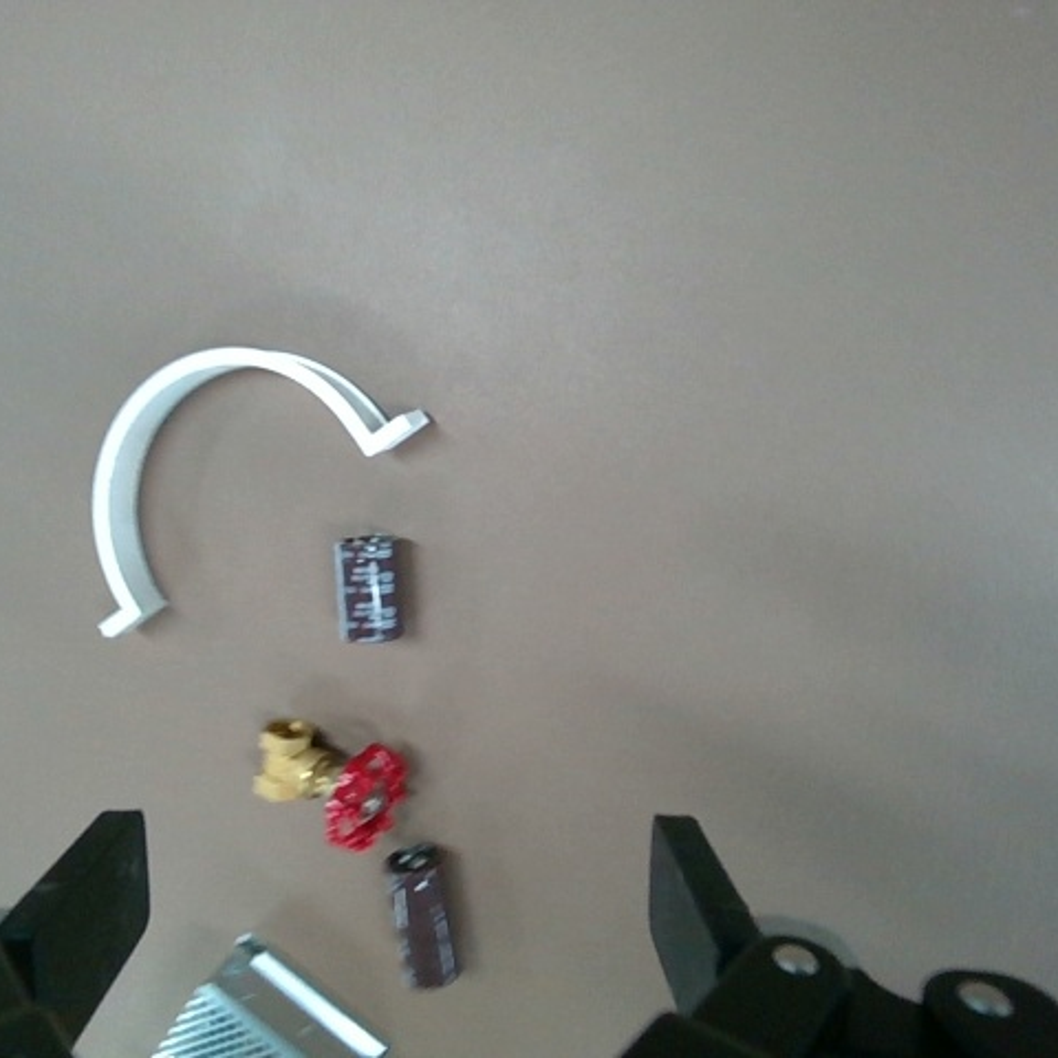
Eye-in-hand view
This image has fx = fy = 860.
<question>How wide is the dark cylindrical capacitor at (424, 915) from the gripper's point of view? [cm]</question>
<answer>2.6 centimeters</answer>
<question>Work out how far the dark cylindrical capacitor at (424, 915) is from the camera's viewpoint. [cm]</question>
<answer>40.7 centimeters</answer>
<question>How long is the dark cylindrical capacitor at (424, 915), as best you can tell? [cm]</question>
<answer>6.8 centimeters</answer>
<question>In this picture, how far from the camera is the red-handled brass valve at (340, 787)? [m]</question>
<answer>0.387 meters</answer>
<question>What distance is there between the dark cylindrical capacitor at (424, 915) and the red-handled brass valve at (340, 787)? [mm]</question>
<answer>80 millimeters</answer>
